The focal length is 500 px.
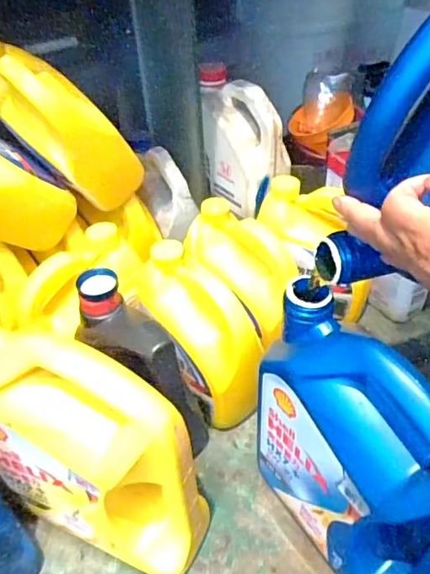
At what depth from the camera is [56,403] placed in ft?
1.420

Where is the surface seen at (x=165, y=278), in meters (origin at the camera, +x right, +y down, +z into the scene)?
(-0.061, -0.010, 0.622)

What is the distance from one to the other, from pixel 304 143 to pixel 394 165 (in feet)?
2.055

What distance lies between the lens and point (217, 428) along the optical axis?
0.679 metres

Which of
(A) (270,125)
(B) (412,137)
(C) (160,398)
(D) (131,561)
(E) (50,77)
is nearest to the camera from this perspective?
(B) (412,137)

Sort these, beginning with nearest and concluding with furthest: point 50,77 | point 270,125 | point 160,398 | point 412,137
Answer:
1. point 412,137
2. point 160,398
3. point 50,77
4. point 270,125

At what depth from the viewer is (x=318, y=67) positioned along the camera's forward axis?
1.214 metres

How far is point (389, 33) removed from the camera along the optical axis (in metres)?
1.220

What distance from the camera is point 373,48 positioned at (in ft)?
4.069

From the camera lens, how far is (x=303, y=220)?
736 mm

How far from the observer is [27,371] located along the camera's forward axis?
41.1 centimetres

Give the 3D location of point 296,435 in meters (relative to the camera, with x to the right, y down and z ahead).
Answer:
(0.079, 0.145, 0.487)

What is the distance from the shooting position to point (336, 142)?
2.521 feet

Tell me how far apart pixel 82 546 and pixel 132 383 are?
11.37 inches

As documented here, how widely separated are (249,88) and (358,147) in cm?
46.9

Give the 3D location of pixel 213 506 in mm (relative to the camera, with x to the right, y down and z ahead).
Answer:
(-1, 263, 606)

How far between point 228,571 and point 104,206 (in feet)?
1.577

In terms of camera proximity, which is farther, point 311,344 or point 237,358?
point 237,358

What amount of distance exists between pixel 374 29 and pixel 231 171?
2.198 ft

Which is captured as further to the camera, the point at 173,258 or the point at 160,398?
the point at 173,258

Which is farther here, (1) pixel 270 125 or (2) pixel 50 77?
(1) pixel 270 125

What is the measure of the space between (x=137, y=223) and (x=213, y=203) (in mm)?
137

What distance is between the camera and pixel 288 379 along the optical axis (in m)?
0.450
